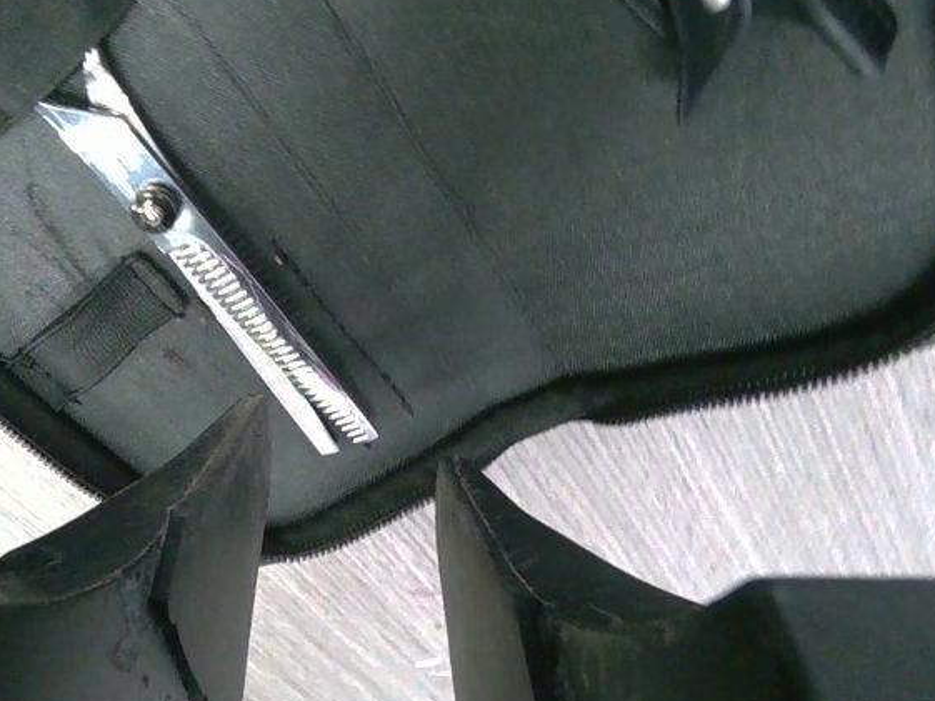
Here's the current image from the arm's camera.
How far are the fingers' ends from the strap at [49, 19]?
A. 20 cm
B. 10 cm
B. 10 cm
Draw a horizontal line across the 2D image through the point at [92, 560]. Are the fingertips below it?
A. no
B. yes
A. no
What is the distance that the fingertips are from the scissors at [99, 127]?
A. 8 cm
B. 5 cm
A. 8 cm
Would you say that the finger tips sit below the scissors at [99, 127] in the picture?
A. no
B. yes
B. yes
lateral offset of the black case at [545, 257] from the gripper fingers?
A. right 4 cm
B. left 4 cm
A. right 4 cm
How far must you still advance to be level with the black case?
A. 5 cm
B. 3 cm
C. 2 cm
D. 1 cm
B. 3 cm
